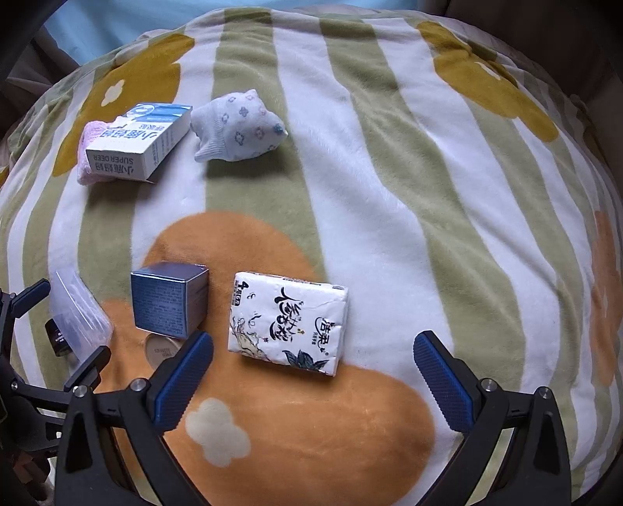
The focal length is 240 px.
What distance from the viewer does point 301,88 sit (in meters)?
0.187

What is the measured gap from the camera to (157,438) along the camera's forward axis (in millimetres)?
44

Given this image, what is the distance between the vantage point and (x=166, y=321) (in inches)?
4.32

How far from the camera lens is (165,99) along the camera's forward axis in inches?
6.90

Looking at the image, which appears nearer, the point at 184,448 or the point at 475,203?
the point at 184,448

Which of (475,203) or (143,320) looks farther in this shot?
(475,203)

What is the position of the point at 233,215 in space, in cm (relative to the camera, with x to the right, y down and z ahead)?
(-5.1, -3.3, 14.8)

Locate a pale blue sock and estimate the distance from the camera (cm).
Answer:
[238,126], 13.1 cm

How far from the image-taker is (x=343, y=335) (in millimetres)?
121

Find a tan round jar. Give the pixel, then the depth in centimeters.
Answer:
[161, 350], 11.6 centimeters

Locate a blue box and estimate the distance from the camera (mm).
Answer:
[169,303], 109 mm

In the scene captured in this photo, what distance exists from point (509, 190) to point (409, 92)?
0.485 ft

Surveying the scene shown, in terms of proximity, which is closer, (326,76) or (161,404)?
(161,404)

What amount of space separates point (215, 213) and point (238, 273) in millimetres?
49

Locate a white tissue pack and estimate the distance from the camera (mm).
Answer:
[288,322], 119 mm

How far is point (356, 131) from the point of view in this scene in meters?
0.179

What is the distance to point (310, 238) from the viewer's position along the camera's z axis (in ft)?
0.487

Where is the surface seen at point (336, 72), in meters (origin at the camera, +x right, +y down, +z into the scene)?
(0.027, -0.216, 0.201)

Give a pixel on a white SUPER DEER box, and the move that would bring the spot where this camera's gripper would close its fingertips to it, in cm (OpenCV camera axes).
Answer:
(140,143), offset (-12.4, -12.4, -0.7)

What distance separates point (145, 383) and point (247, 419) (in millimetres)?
81

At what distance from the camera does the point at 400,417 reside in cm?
11.9

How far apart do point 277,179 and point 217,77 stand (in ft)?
0.513
